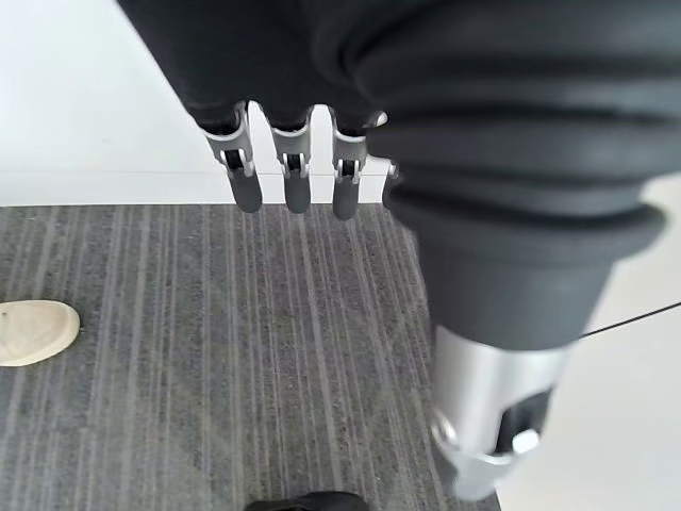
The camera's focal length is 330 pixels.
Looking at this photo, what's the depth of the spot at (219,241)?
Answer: ~68.0 cm
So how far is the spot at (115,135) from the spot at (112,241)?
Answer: ~20.6 cm
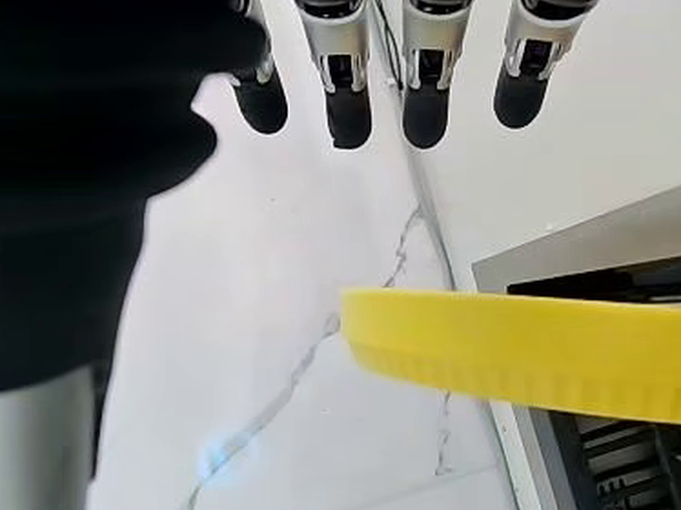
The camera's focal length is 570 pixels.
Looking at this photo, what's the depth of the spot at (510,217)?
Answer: ~36.2 cm
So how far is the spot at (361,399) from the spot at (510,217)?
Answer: ~24.2 cm
